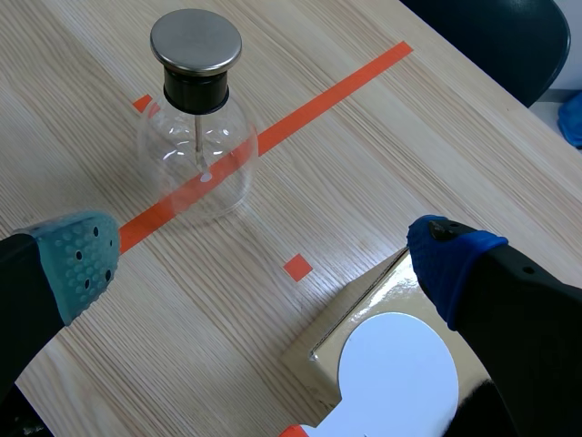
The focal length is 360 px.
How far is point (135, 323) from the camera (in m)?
0.271
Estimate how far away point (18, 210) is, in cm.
28.5
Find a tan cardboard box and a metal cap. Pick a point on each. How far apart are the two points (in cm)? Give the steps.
Tan cardboard box: pixel (388, 289), depth ≈ 21.3 cm
Metal cap: pixel (195, 41), depth ≈ 19.3 cm
Gap in the image plane ≈ 17.8 cm
Depth gap = 21.3 − 19.3 = 2.0 cm
Total distance = √(gap in the image plane² + depth gap²) = √(17.8² + 2.0²) = 17.9 cm
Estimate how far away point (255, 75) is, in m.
0.394
